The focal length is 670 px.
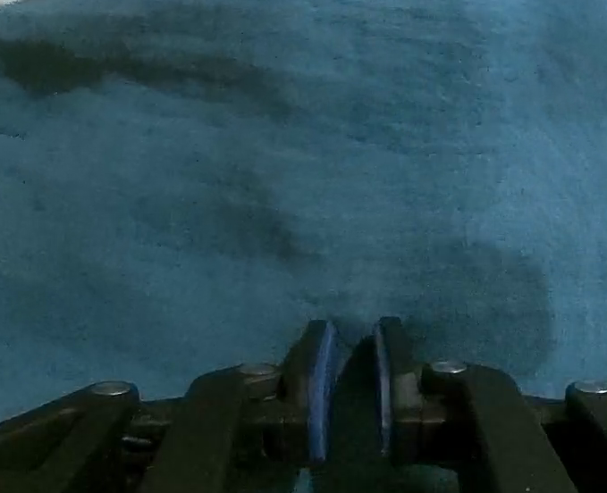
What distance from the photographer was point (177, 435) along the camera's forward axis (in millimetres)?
85

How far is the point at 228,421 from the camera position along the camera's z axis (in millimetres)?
89

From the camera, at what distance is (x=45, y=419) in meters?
0.088

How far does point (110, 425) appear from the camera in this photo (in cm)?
8.7

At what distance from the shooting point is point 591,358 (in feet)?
0.470

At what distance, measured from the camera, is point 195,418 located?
8.9 cm

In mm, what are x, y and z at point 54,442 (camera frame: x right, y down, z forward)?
(-35, 28, 87)

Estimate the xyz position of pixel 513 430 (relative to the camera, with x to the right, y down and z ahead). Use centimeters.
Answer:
(2.7, 2.5, 8.4)

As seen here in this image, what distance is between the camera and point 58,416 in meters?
0.090

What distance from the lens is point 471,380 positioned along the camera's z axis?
10.1 cm

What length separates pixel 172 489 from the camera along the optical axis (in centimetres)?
7.2
